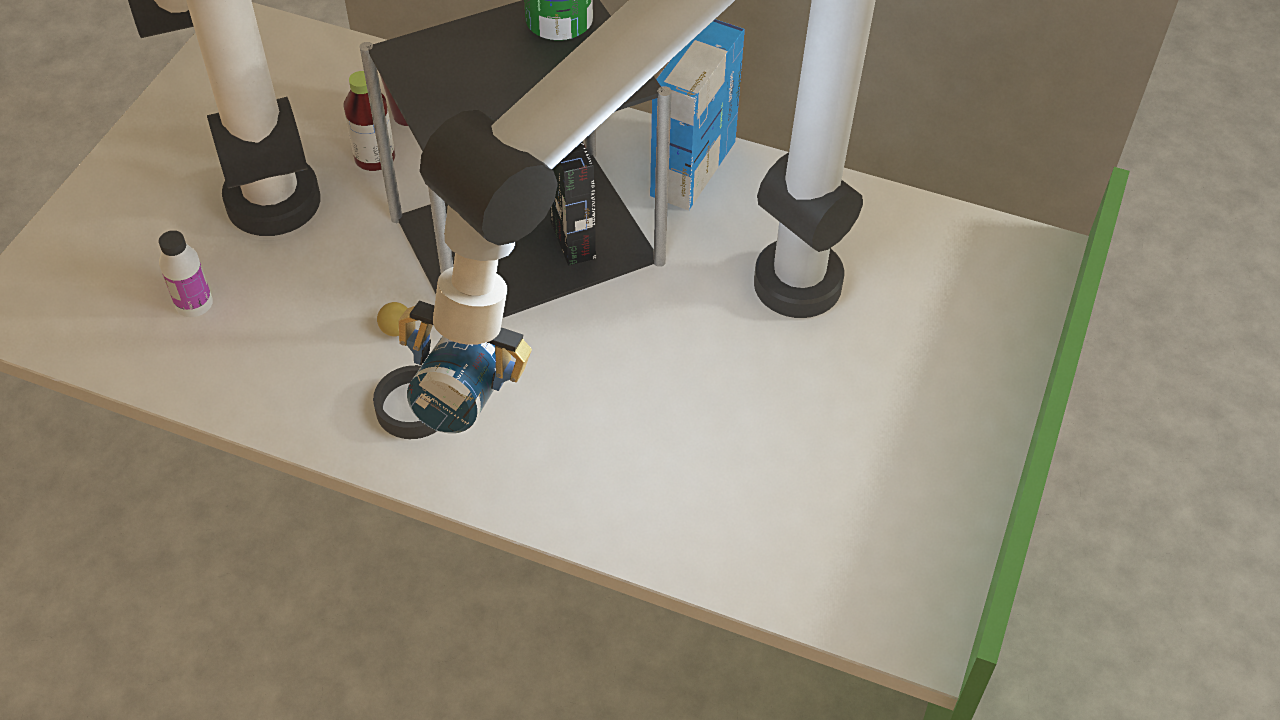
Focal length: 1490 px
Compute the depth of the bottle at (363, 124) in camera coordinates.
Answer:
Maybe 1.96 m.
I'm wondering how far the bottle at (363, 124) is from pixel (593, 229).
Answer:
Just about 0.35 m.
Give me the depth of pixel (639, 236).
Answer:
It's roughly 1.95 m from the lens.
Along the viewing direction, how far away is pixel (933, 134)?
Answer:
About 2.36 m.
